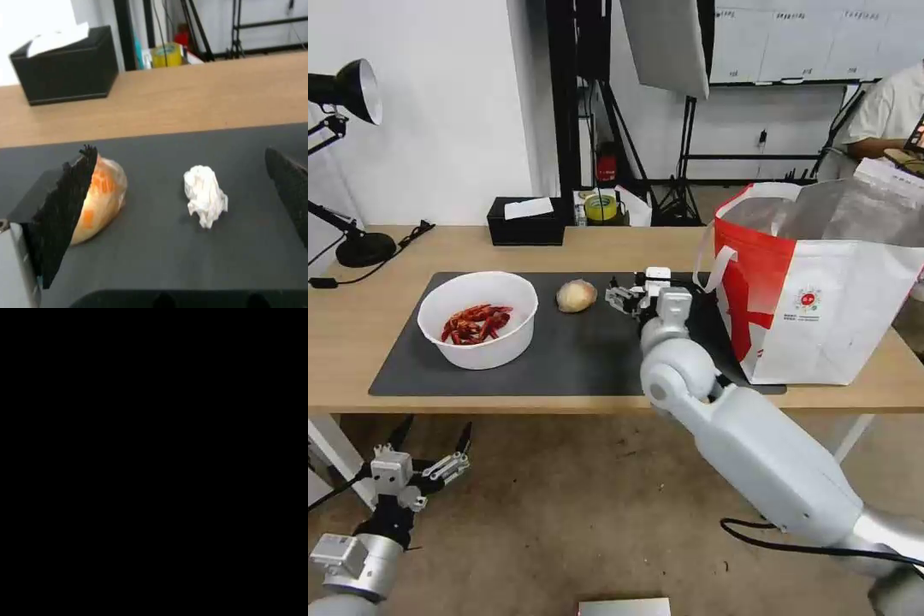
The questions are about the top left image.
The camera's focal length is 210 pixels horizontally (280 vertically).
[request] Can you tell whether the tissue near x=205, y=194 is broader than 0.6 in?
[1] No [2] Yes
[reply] 2
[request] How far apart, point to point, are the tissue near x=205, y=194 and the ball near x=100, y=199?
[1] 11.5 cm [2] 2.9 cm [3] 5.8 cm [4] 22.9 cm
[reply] 1
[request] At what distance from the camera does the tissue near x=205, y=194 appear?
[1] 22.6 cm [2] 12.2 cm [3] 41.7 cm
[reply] 1
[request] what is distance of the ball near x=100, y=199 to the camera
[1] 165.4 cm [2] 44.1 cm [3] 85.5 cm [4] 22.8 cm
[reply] 4
